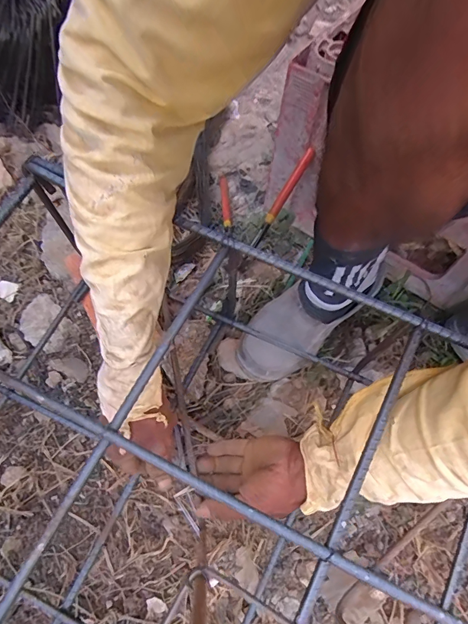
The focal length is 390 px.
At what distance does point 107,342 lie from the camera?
12.54 inches

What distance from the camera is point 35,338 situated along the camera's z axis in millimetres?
559

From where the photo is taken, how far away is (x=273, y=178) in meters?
0.713

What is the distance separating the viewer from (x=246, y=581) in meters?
0.433

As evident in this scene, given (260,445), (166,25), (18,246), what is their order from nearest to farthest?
(166,25) → (260,445) → (18,246)

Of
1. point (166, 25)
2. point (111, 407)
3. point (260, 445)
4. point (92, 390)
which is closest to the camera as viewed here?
point (166, 25)

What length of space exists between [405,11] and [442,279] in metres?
0.552

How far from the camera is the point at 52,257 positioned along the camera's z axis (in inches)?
24.33

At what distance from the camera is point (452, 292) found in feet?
2.146

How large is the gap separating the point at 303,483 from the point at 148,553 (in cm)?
23.2

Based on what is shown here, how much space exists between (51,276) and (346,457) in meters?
0.533

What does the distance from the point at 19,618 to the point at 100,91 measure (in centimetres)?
53.2

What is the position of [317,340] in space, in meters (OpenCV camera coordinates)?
(0.116, 0.043, 0.545)

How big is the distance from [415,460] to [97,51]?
0.343 meters

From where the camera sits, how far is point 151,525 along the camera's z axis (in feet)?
1.518

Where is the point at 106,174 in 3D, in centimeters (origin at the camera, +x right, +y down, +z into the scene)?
(-8.4, -8.8, 26.0)

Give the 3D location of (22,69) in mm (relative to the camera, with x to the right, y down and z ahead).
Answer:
(-381, -430, 729)

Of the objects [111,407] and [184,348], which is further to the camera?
[184,348]

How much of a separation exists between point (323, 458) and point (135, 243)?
0.813ft

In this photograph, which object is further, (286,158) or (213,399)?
(286,158)

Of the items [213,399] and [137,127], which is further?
[213,399]

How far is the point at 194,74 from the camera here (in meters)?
0.246

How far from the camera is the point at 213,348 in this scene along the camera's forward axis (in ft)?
1.644
